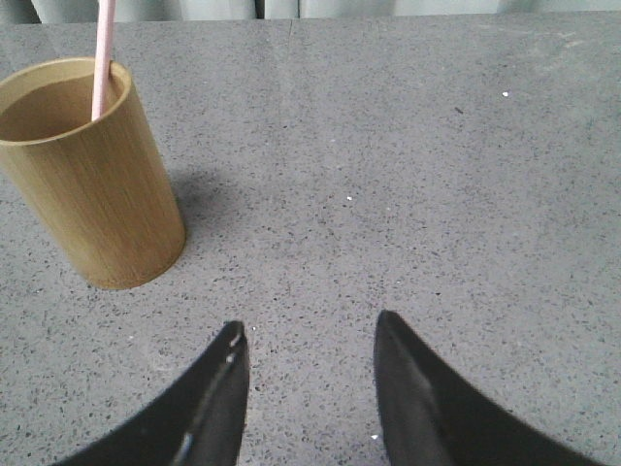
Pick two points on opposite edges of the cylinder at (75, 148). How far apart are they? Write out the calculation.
Actual span: about 14.5 cm
Endpoints: (45, 63), (125, 287)
Span in the image = sqrt((125 - 45)^2 + (287 - 63)^2) = 238 px
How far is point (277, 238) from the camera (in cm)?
35.3
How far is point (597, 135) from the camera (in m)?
0.415
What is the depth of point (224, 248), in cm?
34.8
